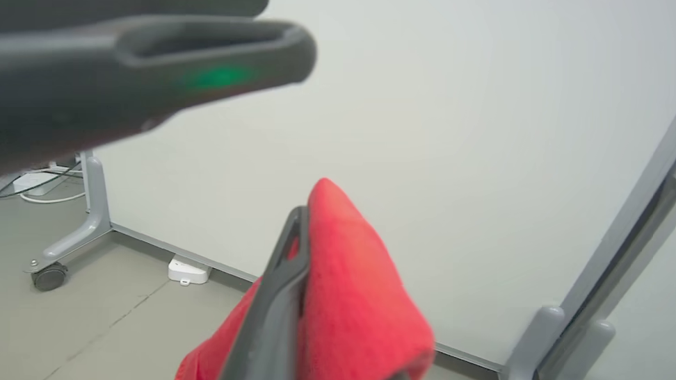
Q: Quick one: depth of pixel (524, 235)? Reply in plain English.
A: That's 0.539 metres.
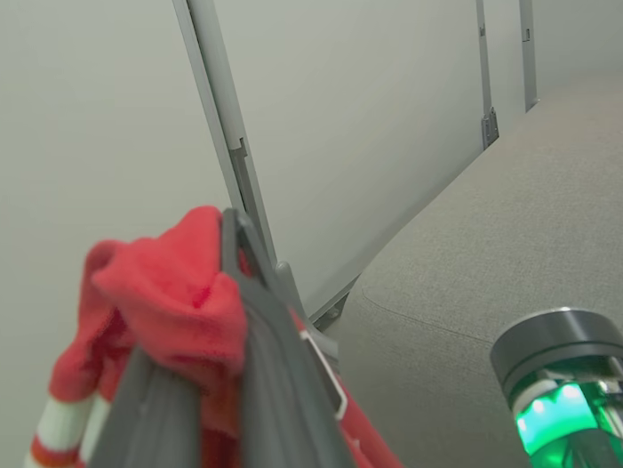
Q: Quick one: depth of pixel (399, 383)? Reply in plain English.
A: That's 0.529 metres.
